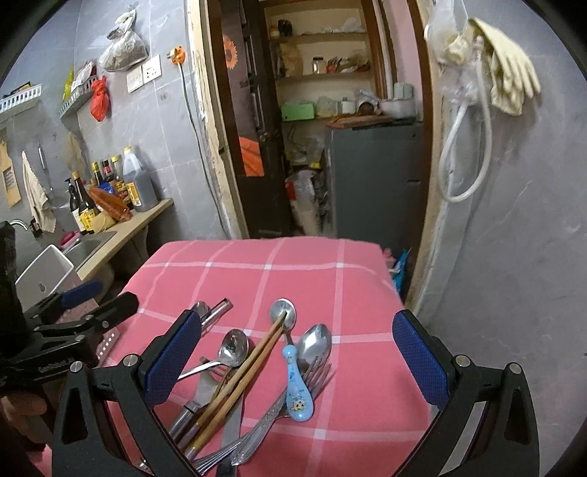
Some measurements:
The image puts the spot at pixel 174,401 at a depth of 18 centimeters.
Relative to the camera, the spot at pixel 242,167 sits at a depth of 79 centimeters.
The spot at pixel 239,318 sits 27 centimeters from the camera.
